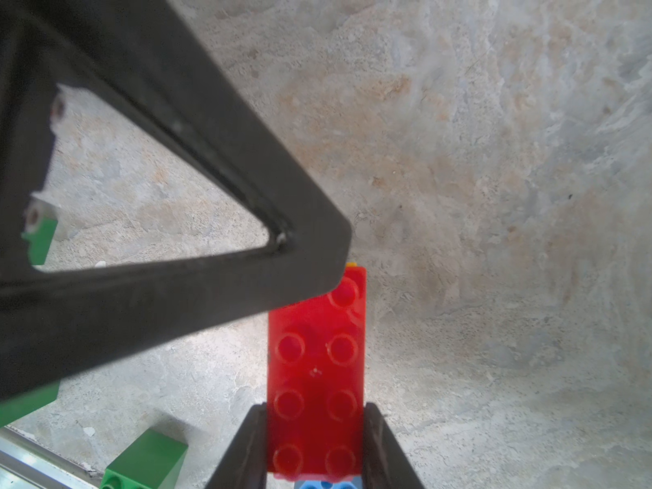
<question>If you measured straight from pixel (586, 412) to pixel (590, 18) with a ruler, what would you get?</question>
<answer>The distance is about 0.244 m.</answer>
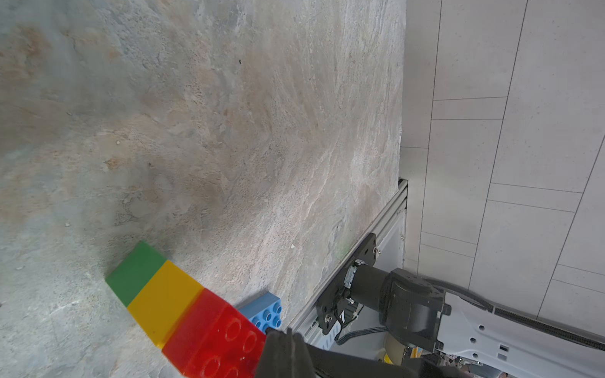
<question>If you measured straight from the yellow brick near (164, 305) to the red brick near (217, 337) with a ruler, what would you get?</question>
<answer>The distance is about 0.037 m.</answer>
